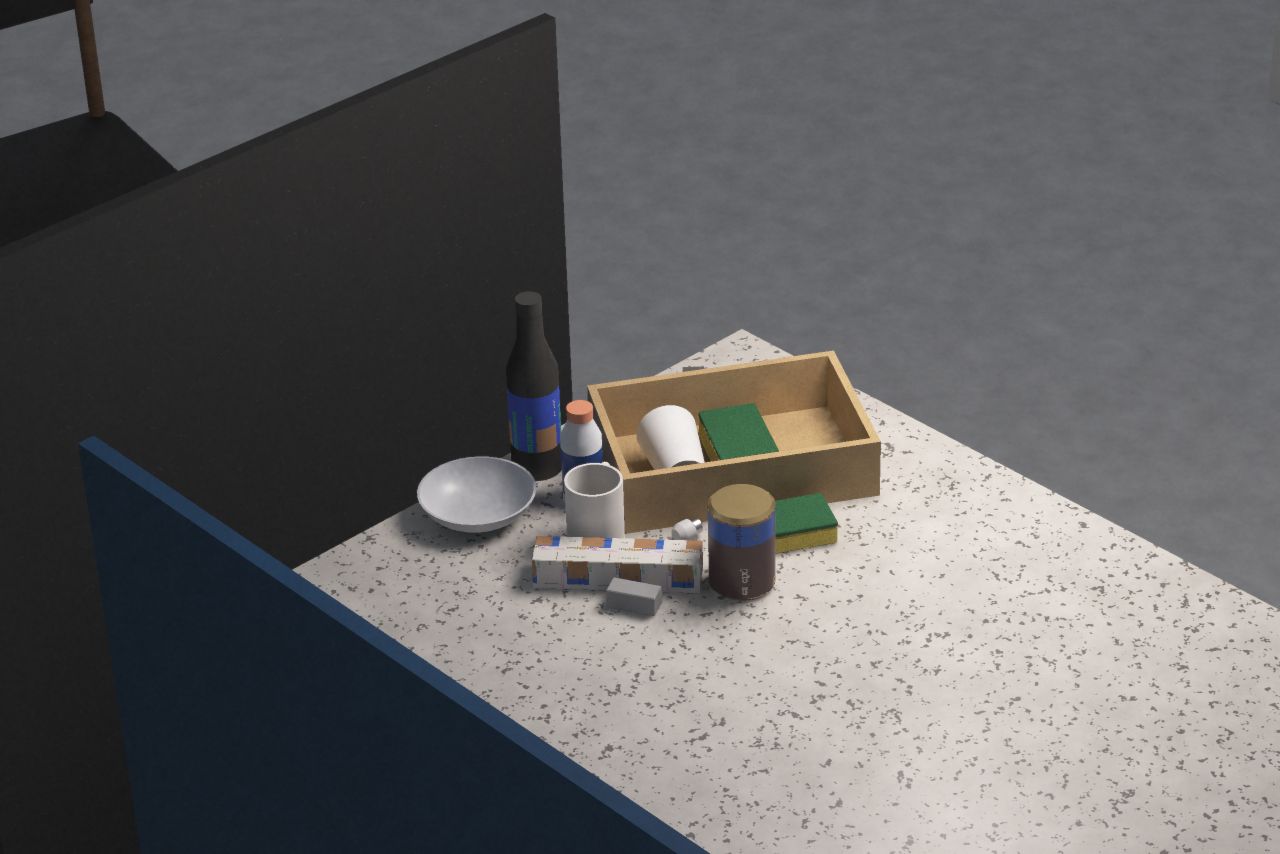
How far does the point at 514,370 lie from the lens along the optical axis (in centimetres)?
347.6

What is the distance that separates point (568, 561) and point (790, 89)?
312.3cm

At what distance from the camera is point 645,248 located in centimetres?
580.3

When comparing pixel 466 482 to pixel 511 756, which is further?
pixel 466 482

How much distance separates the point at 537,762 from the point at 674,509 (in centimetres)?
79.0

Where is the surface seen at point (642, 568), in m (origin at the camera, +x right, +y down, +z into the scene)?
(0.003, 0.155, 3.346)

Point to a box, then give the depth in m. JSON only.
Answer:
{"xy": [616, 561], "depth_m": 3.346}

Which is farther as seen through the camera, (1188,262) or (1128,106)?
(1128,106)

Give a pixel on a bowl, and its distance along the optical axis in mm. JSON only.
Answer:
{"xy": [476, 493], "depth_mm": 3524}

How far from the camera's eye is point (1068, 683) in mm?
3212

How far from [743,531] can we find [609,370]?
2175mm

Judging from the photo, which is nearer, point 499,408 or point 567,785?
point 567,785

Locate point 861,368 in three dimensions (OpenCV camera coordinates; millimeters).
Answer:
(395, -104, 5433)

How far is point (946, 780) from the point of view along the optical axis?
308.7 centimetres

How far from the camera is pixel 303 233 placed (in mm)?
3703

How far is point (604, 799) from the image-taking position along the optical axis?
2.649 meters

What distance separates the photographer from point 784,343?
550.9 centimetres

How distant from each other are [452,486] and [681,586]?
1.079 feet

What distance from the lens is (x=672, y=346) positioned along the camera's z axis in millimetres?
5510
